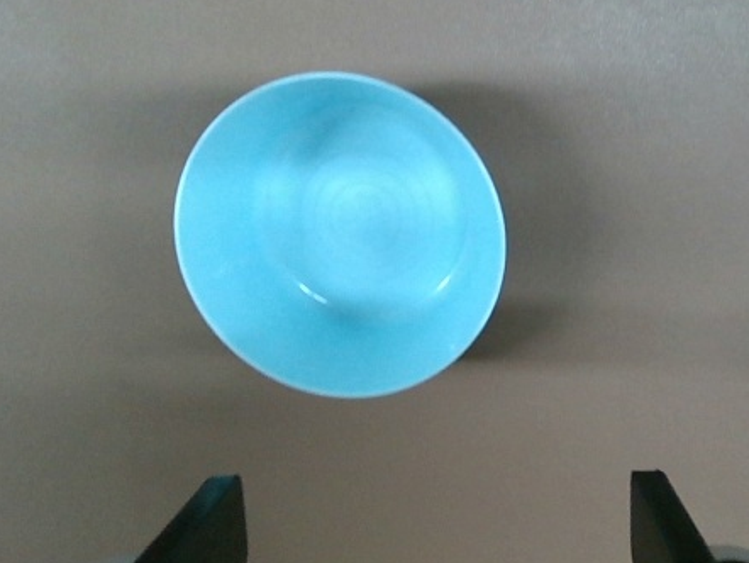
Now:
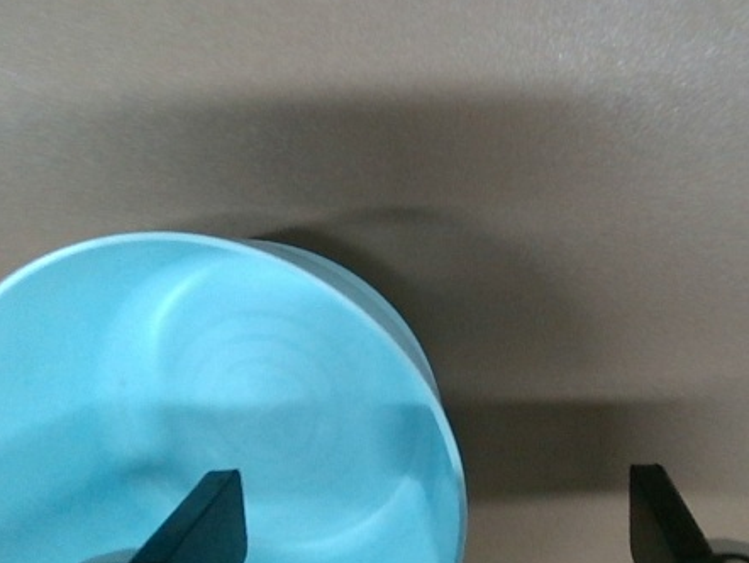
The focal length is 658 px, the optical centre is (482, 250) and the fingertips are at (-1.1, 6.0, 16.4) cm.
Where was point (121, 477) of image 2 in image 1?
[267, 259]
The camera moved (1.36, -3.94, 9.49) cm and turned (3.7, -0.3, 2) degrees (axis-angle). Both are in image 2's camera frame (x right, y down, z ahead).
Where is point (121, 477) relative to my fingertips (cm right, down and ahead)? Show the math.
Same point in image 1: (267, 259)
Lens distortion: small
With the camera's turn undone = (267, 259) rotated by (-3.7, 0.3, -2) degrees = (271, 309)
Parallax in y = 309 - 477 = -168 px
Pixels from centre = 309 - 250 = 59 px
Depth = (focal length * move down - pixels from centre * move ahead) / parallax = (658 * (-3.94) - 59 * 9.49) / (-168) = (-2592.52 - 559.91) / (-168) = -3152.43 / (-168) = 18.8 cm
Right of the camera = (x - centre x) * depth / focal length = (121 - 482) * 18.8 / 658 = -10.3 cm
Down from the camera = (y - centre y) * depth / focal length = (477 - 250) * 18.8 / 658 = 6.5 cm
Offset = (right, down, depth) - fingertips = (-10.3, 6.5, 18.8) - (-1.1, 6.0, 16.4) = (-9.2, 0.5, 2.4) cm
Would closing now pinch that exact spot? no
